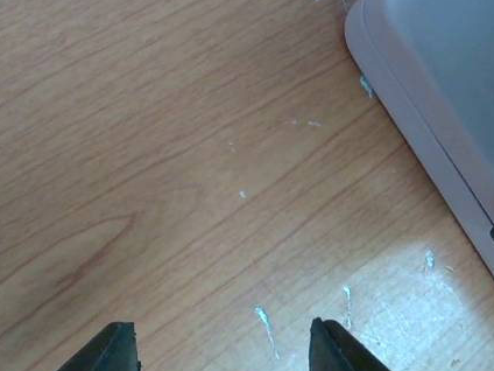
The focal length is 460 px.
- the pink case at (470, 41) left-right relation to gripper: right
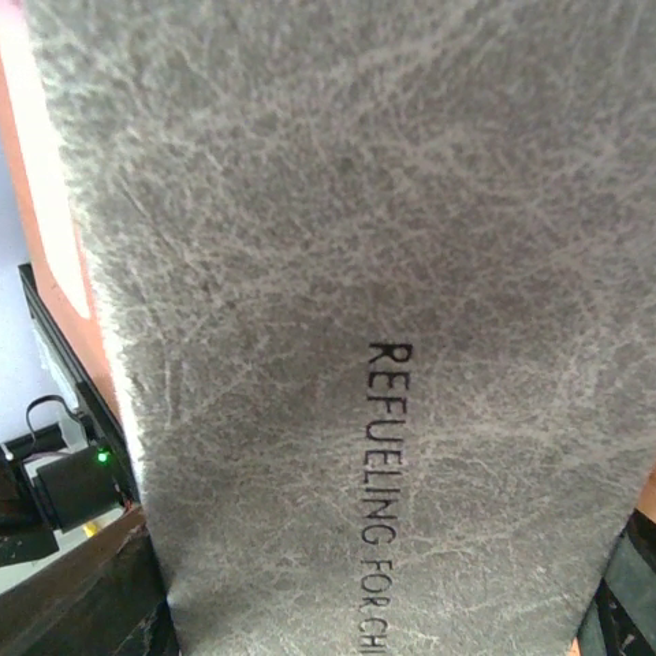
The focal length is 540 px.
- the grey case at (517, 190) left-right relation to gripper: right
